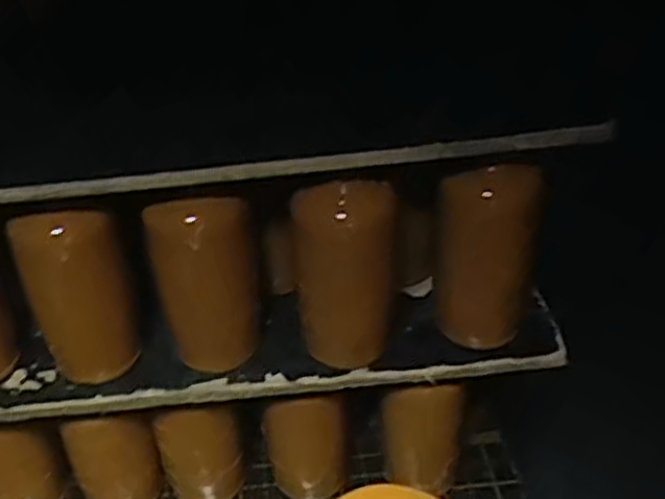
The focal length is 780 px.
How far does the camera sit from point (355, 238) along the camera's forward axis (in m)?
0.594

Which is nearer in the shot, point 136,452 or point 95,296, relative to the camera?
point 95,296

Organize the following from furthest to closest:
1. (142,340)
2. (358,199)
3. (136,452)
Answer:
(136,452)
(142,340)
(358,199)

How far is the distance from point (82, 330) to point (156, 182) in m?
0.178

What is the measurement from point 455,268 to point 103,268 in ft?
0.991

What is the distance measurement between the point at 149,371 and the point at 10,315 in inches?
4.91

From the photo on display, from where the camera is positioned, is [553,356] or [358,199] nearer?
[358,199]

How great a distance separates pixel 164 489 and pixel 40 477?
0.405 ft

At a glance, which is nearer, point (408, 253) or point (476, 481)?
point (408, 253)

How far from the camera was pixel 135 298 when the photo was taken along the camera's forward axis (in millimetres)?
626

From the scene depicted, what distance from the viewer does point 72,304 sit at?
2.022 ft

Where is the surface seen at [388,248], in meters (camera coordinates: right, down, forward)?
(0.047, 0.000, 0.653)

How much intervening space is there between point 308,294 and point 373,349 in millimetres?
93

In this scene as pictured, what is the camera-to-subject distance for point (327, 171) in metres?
0.556

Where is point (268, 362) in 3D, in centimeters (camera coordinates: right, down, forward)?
(-5.7, 10.1, 68.9)

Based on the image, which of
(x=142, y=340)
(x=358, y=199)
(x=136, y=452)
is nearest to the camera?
(x=358, y=199)

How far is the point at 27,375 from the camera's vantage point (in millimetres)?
654

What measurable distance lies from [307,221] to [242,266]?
79 millimetres

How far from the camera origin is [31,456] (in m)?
0.738

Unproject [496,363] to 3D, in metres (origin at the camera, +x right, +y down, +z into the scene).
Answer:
(0.137, 0.096, 0.660)

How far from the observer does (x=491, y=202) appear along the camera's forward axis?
23.78 inches

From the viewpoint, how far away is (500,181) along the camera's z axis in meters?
0.581

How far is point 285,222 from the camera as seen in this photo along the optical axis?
593 mm
